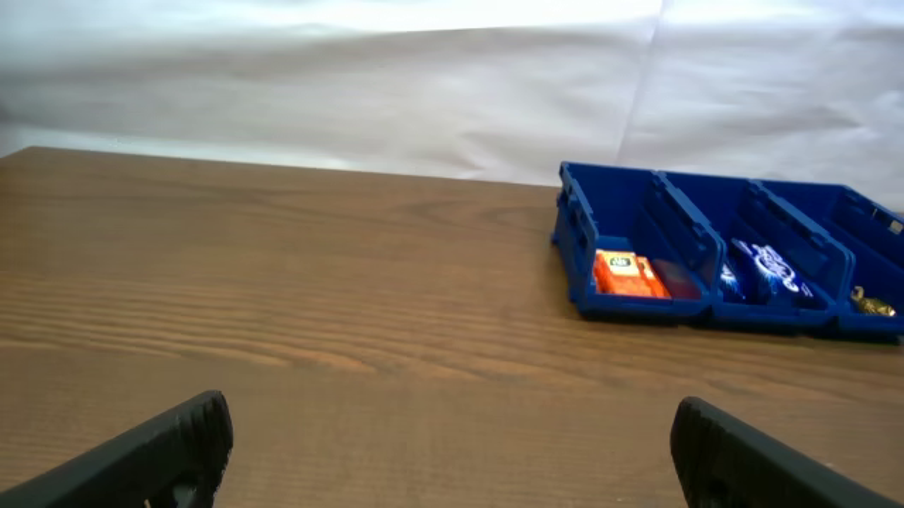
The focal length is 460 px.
Measured along the approach axis, the fingertips are short of the blue packet seen at x=773, y=287 by 26 cm.
Relative to my fingers, the blue packet seen at x=773, y=287 is on my right.
